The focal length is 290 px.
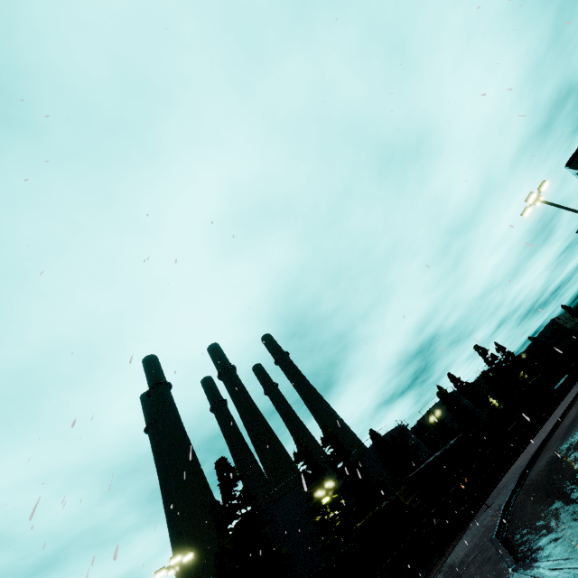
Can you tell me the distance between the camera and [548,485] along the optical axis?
1524 cm

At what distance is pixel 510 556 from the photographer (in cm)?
1029

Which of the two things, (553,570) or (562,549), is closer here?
(553,570)

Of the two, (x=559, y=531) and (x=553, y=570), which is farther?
(x=559, y=531)

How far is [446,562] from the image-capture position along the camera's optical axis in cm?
1883

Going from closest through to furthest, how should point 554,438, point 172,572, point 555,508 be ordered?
1. point 555,508
2. point 172,572
3. point 554,438

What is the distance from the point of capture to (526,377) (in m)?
71.9

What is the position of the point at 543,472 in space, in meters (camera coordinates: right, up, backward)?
(16.26, -11.75, -18.48)

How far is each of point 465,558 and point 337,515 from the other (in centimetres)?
1891

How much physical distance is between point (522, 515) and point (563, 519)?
6089 millimetres

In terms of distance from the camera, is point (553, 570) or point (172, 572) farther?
point (172, 572)

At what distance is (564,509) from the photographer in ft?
35.5

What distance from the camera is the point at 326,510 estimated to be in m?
31.1

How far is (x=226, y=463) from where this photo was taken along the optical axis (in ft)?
114

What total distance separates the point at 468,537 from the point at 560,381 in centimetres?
4969

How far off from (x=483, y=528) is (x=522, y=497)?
3.10m

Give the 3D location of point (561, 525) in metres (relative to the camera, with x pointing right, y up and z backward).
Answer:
(9.42, -8.17, -10.00)

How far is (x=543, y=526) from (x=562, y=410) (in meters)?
31.9

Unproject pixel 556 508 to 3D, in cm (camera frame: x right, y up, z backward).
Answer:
(1073, -881, -1158)

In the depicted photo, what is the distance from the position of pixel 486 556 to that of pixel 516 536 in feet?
5.28

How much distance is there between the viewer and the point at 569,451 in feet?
57.4

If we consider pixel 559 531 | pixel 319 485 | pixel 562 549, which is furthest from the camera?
pixel 319 485

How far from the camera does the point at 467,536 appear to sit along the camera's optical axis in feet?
66.1
